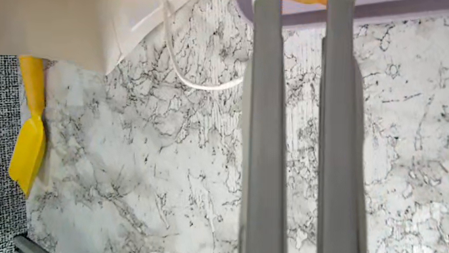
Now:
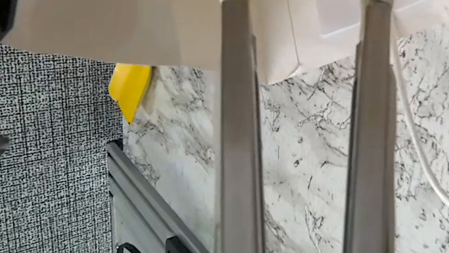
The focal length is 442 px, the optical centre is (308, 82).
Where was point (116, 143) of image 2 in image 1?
[22, 235]
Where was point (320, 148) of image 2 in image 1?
[157, 139]
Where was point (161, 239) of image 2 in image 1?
out of view
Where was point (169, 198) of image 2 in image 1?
out of view
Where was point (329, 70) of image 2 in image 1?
[153, 77]
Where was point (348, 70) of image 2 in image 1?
[163, 72]
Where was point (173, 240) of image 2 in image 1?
out of view
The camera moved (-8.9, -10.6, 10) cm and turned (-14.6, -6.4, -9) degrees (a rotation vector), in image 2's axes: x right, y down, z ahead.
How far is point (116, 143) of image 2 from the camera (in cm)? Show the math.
Same point in image 1: (22, 235)
Lens distortion: small, but non-square pixels can throw off triangulation
Depth ≈ 62.6 cm
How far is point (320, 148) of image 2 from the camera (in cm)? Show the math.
Same point in image 1: (157, 139)
Lens distortion: small
Without the rotation = (157, 139) rotated by (14.6, 6.4, 9) degrees = (212, 6)
Shift in y = 6 - 148 = -142 px
Pixels from centre = 6 - 82 = -76 px
Depth = (focal length · move down - pixels from centre · move ahead) / shift = (442 · (-10.6) - (-76) · 10) / (-142) = (-4685.2 - (-760)) / (-142) = -3925.2 / (-142) = 27.6 cm
